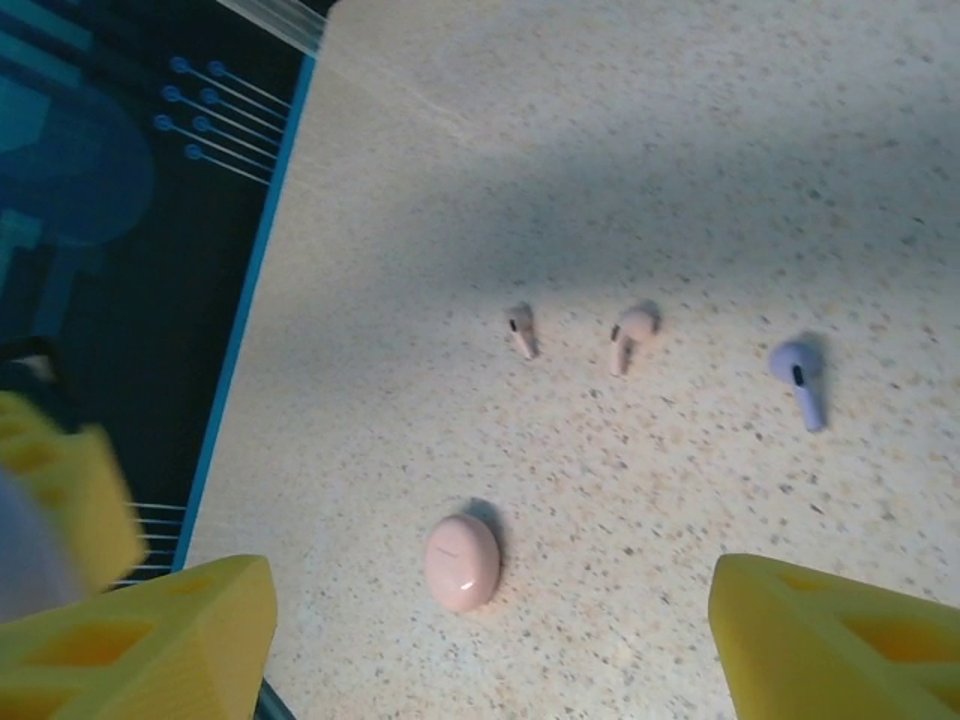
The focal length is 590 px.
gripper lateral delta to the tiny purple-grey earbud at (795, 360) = Right by 11 centimeters
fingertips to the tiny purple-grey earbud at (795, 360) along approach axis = 12 centimeters
